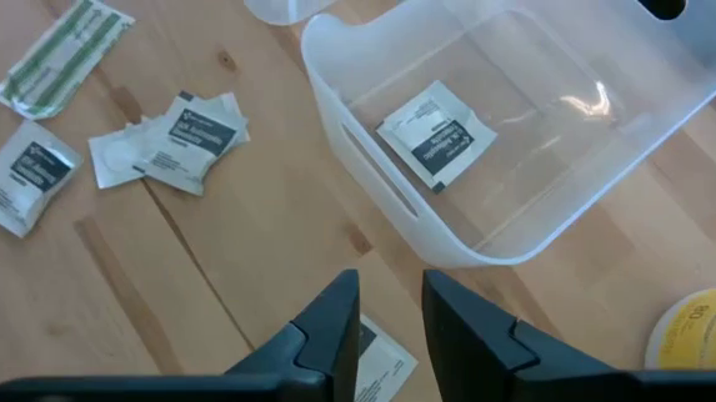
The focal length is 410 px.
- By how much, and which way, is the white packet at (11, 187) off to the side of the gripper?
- 0.210 meters to the left
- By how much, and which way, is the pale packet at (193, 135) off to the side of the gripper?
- 0.112 meters to the left
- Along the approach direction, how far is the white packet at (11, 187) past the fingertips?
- approx. 0.126 meters
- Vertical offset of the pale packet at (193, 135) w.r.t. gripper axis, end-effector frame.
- 0.019 meters up
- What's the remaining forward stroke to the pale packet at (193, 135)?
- approx. 0.150 meters
